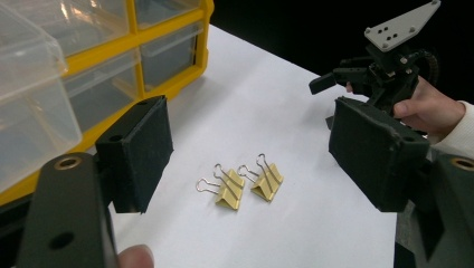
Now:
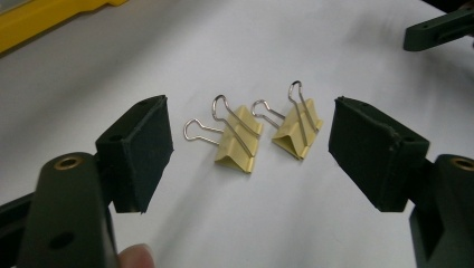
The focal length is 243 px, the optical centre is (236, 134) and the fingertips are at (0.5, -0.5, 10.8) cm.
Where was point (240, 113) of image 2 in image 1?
[230, 173]
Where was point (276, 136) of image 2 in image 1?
[252, 187]
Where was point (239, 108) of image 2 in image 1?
[229, 171]
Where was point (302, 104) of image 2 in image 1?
[266, 167]
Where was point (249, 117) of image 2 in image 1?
[236, 176]
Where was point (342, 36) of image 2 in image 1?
[298, 120]
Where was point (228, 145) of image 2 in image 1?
[223, 192]
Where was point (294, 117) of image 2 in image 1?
[262, 175]
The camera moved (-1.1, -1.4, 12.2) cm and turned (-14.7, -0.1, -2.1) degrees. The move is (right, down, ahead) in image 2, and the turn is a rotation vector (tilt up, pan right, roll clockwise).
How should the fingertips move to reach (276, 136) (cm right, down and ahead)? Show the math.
Same point in image 1: (252, 187)
Lens distortion: small
Corrected for the turn = (252, 187) rotated by (14.7, 0.1, 2.1) degrees = (251, 124)
Parallax in x = 251 - 276 = -25 px
Pixels from centre = 251 - 236 = 15 px
Depth = (focal length * move right - pixels from centre * move ahead) / parallax = (243 * (-1.1) - 15 * 12.2) / (-25) = (-267.3 - 183) / (-25) = -450.3 / (-25) = 18.0 cm
Right of the camera = (x - centre x) * depth / focal length = (276 - 236) * 18.0 / 243 = 3.0 cm
Down from the camera = (y - centre y) * depth / focal length = (136 - 134) * 18.0 / 243 = 0.1 cm
From the fingertips = (right, down, depth) - fingertips = (3.0, 0.1, 18.0) - (0.5, -0.5, 10.8) = (2.5, 0.6, 7.2) cm
Would closing now pinch that exact spot? no
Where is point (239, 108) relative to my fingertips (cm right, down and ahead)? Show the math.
Same point in image 1: (229, 171)
Lens distortion: small
Corrected for the turn = (229, 171) rotated by (14.7, 0.1, 2.1) degrees = (229, 108)
Parallax in x = 229 - 239 = -10 px
Pixels from centre = 229 - 236 = -7 px
Depth = (focal length * move right - pixels from centre * move ahead) / parallax = (243 * (-1.1) - (-7) * 12.2) / (-10) = (-267.3 - (-85.4)) / (-10) = -181.9 / (-10) = 18.2 cm
Right of the camera = (x - centre x) * depth / focal length = (239 - 236) * 18.2 / 243 = 0.2 cm
Down from the camera = (y - centre y) * depth / focal length = (108 - 134) * 18.2 / 243 = -1.9 cm
From the fingertips = (right, down, depth) - fingertips = (0.2, -1.9, 18.2) - (0.5, -0.5, 10.8) = (-0.3, -1.4, 7.4) cm
Would closing now pinch that exact spot? no
